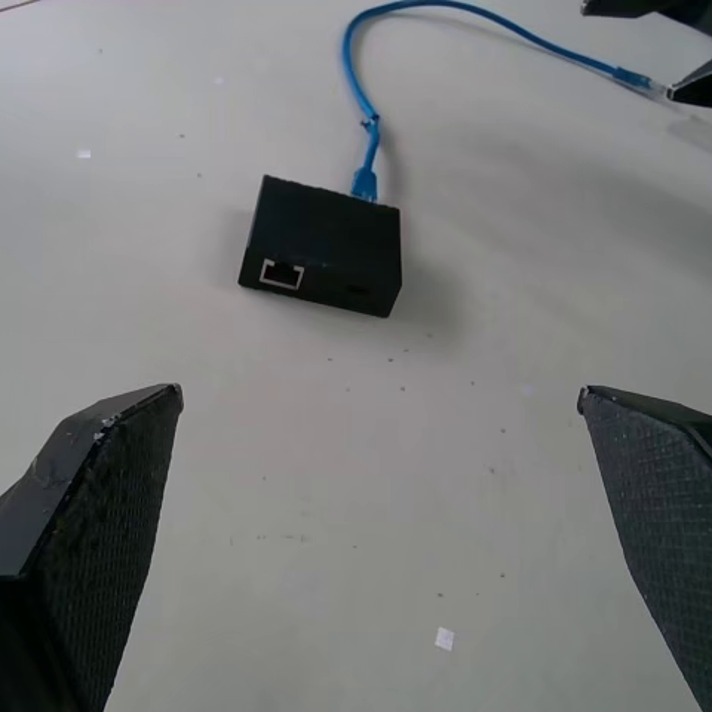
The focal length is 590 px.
In this image, is the small black box seen at (322, 245) narrower than 0.1 m? Return JSON.

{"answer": true}

please estimate depth for the small black box seen at (322, 245)
Use m. Return JSON.

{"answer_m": 0.218}

